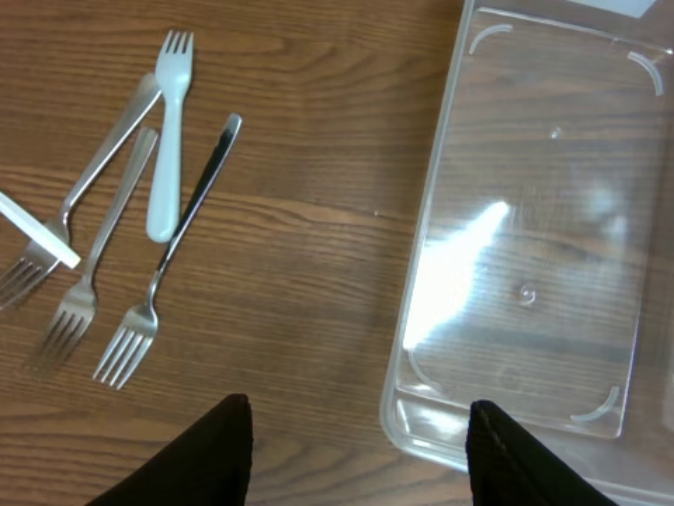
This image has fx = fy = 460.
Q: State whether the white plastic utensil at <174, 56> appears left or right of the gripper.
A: left
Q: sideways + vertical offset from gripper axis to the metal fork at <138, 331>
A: left: 15.1 centimetres, down: 11.0 centimetres
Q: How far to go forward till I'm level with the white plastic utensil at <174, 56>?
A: about 28.5 centimetres
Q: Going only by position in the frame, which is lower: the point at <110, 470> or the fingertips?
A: the point at <110, 470>
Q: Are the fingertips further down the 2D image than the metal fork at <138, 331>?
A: yes
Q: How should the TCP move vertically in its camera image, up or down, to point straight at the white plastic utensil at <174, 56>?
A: up
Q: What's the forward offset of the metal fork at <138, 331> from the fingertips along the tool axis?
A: about 18.2 centimetres
